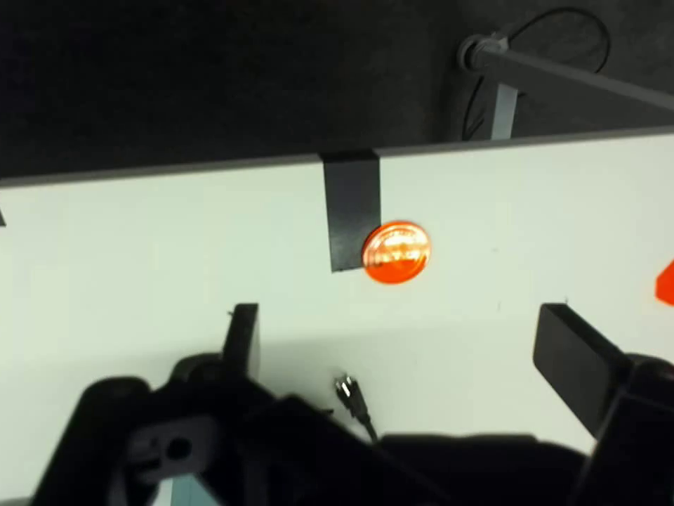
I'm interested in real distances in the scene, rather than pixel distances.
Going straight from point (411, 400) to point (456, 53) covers 891 millimeters.
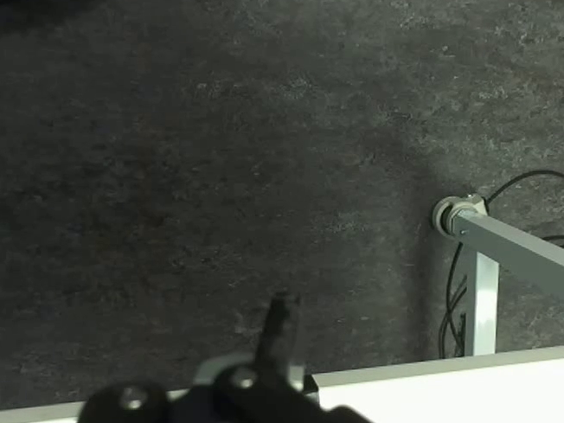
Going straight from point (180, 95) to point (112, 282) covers 375 millimeters.
